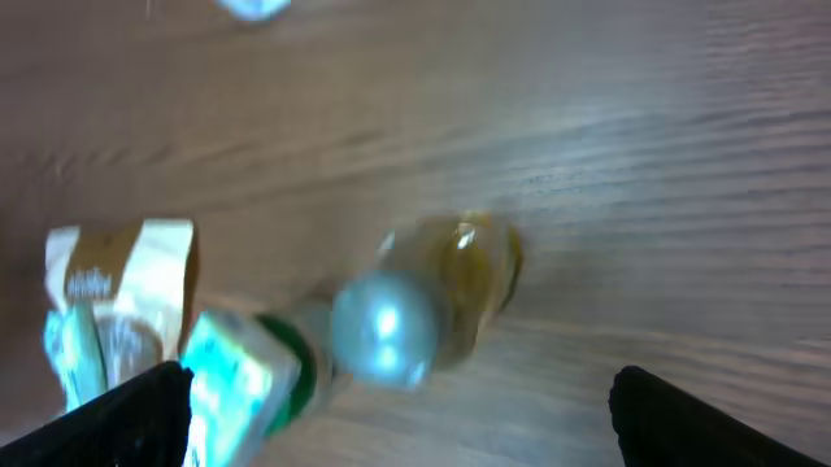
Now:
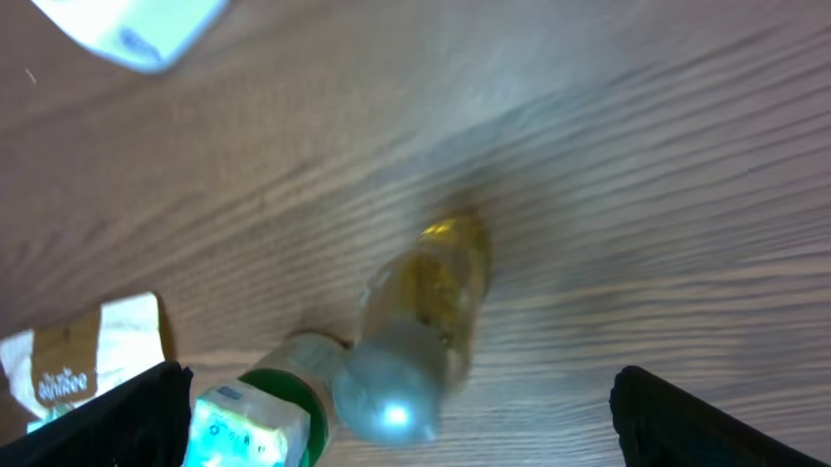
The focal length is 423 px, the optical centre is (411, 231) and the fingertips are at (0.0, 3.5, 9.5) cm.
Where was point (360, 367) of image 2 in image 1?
[364, 290]
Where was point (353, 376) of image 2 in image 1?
[355, 296]
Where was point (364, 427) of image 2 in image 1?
[353, 355]
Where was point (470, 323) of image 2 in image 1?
[483, 304]
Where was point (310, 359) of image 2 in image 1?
[316, 320]
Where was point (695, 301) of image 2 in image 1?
[727, 371]
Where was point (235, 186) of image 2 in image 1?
[294, 142]
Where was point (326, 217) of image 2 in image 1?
[371, 190]
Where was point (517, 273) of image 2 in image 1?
[543, 292]
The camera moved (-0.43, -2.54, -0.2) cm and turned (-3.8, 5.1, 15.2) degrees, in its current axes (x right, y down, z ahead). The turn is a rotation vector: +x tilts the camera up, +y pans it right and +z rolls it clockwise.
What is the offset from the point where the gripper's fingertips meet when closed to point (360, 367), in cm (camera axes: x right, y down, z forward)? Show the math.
Match in image 1: (364, 290)
Lens distortion: small
Without the rotation = (364, 290) rotated by (3.8, -5.1, -15.2) degrees = (340, 278)
Disparity in y = 278 - 367 = -89 px
Pixels from centre = 278 - 231 = 47 px
Depth = (focal length × move down - pixels from centre × move ahead) / disparity = (423 × (-2.54) - 47 × (-0.2)) / (-89) = (-1074.42 - (-9.4)) / (-89) = -1065.02 / (-89) = 12.0 cm
Right of the camera = (x - centre x) × depth / focal length = (360 - 411) × 12.0 / 423 = -1.4 cm
Down from the camera = (y - centre y) × depth / focal length = (367 - 231) × 12.0 / 423 = 3.9 cm
From the fingertips = (right, down, depth) - fingertips = (-1.4, 3.9, 12.0) - (0.0, 3.5, 9.5) = (-1.4, 0.4, 2.5) cm
Would closing now pinch that exact spot? no
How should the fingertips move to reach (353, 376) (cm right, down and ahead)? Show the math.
Match in image 1: (355, 296)
Lens distortion: small
Without the rotation = (355, 296) rotated by (3.8, -5.1, -15.2) degrees = (333, 286)
Disparity in y = 286 - 376 = -90 px
Pixels from centre = 286 - 231 = 55 px
Depth = (focal length × move down - pixels from centre × move ahead) / disparity = (423 × (-2.54) - 55 × (-0.2)) / (-90) = (-1074.42 - (-11)) / (-90) = -1063.42 / (-90) = 11.8 cm
Right of the camera = (x - centre x) × depth / focal length = (353 - 411) × 11.8 / 423 = -1.6 cm
Down from the camera = (y - centre y) × depth / focal length = (376 - 231) × 11.8 / 423 = 4.0 cm
From the fingertips = (right, down, depth) - fingertips = (-1.6, 4.0, 11.8) - (0.0, 3.5, 9.5) = (-1.6, 0.5, 2.3) cm
Would closing now pinch that exact spot? no
